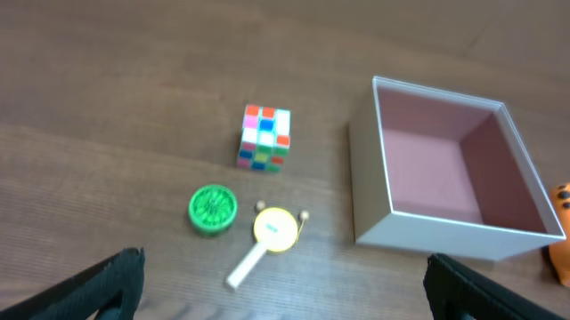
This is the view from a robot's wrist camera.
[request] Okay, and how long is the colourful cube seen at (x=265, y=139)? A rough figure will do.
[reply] approximately 3 inches
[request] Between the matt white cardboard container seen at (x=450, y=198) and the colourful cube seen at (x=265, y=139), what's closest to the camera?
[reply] the colourful cube
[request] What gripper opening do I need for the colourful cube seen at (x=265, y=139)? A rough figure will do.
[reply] approximately 2 inches
